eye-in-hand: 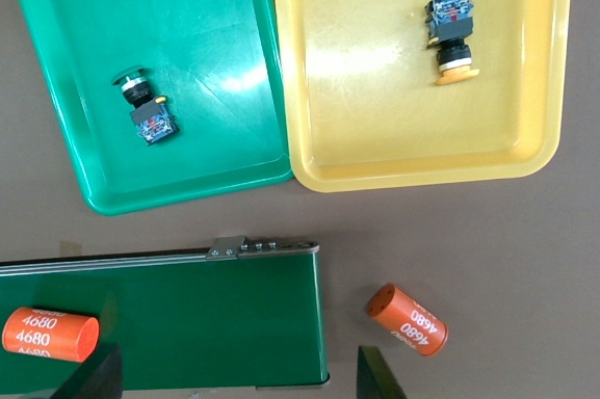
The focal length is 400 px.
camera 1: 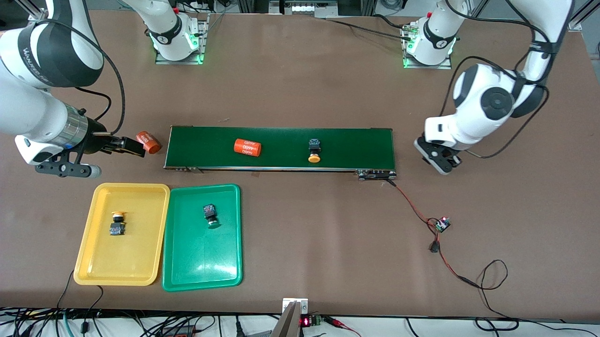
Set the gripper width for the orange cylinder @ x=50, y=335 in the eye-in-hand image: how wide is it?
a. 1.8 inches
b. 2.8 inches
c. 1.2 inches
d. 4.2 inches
a.

